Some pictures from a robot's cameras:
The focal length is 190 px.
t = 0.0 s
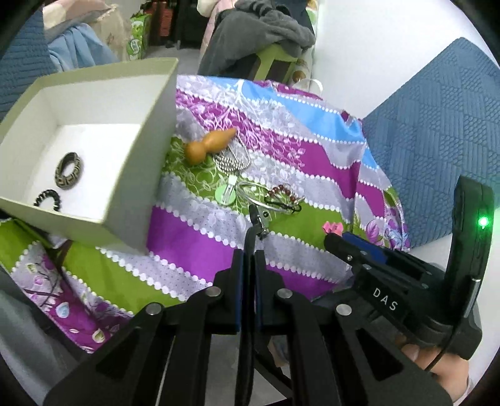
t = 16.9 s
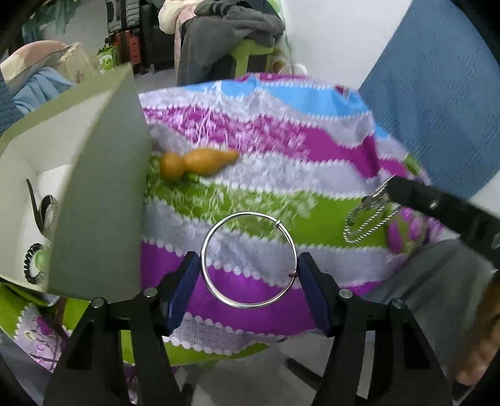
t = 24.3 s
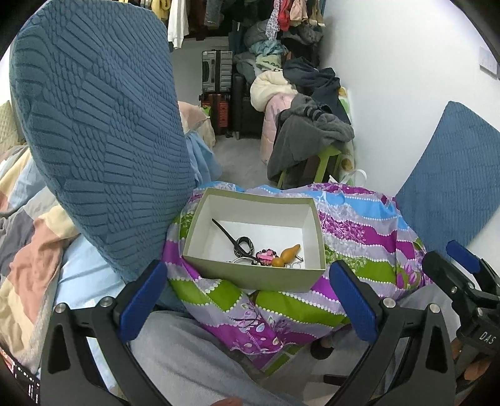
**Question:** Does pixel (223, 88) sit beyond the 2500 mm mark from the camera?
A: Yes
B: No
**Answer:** B

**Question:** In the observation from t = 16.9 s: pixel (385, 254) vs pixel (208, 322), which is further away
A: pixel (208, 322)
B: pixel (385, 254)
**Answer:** B

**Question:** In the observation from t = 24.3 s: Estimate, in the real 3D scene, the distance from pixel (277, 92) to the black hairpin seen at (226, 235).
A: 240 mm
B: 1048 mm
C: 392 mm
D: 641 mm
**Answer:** B

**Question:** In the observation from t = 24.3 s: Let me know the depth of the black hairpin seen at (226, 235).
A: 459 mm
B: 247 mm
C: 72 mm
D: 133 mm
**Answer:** A

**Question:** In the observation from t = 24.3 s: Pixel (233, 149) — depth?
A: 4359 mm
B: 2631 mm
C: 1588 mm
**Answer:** C

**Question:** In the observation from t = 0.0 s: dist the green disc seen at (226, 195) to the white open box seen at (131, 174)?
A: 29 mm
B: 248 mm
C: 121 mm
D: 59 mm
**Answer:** C

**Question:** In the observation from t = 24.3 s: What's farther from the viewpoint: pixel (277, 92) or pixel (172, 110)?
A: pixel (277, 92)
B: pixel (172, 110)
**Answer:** A

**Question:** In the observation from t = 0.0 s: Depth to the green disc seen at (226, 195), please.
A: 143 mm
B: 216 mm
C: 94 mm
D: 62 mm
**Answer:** B

